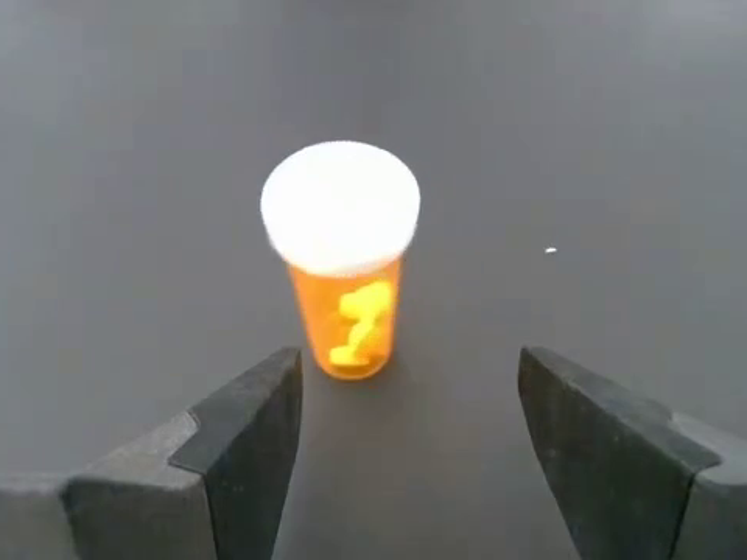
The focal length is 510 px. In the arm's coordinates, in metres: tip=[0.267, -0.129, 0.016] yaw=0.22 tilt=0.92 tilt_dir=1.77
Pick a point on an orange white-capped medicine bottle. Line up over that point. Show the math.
Orange white-capped medicine bottle: at (341, 192)
Spot straight below the gripper: (395, 416)
Error right in the image ~ -0.014 m
Error up in the image ~ 0.023 m
Image right, in the arm's axes = (cos(yaw), sin(yaw)) = (cos(0.22), sin(0.22)) = (0.976, 0.218)
Image up, in the arm's axes = (-sin(yaw), cos(yaw)) = (-0.218, 0.976)
Move = error right * image right + error up * image up = -0.014 * (0.976, 0.218) + 0.023 * (-0.218, 0.976) = (-0.019, 0.019) m
New position = tip + move = (0.267, -0.129) + (-0.019, 0.019) = (0.248, -0.110) m
Length of the move = sqrt((-0.019)**2 + 0.019**2) = 0.027 m
Lined up to begin with (within 0.02 m)? 0.027 >= 0.02, so no
